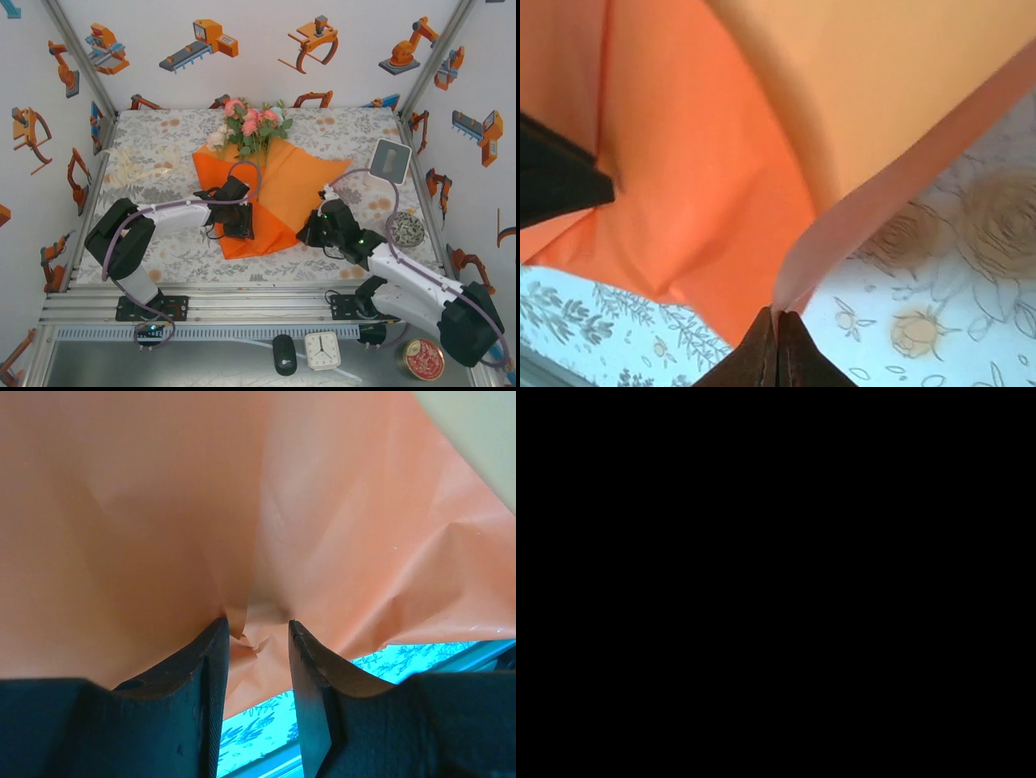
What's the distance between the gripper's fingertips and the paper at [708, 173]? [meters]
Close to 0.092 m.
